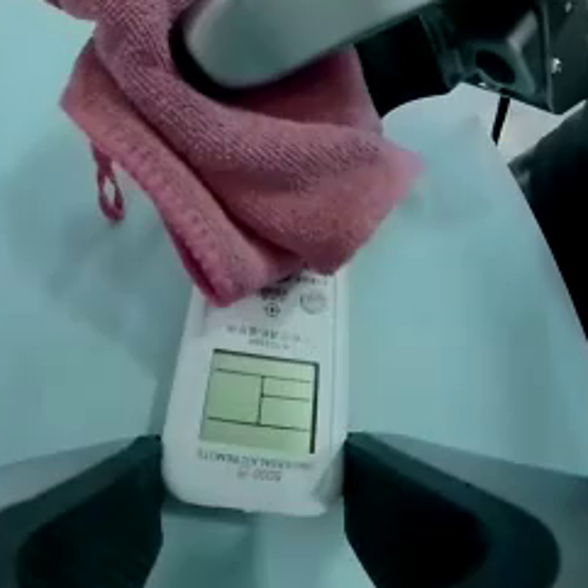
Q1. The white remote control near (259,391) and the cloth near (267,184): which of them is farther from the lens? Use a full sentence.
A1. When the white remote control near (259,391) and the cloth near (267,184) are compared by camera distance, the farther is the cloth.

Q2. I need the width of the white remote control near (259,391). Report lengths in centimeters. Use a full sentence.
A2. The white remote control near (259,391) is approximately 3.8 cm in width.

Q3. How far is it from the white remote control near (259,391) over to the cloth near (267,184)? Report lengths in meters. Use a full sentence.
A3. A straight line from the white remote control near (259,391) to the cloth near (267,184) would be 0.057 m long.

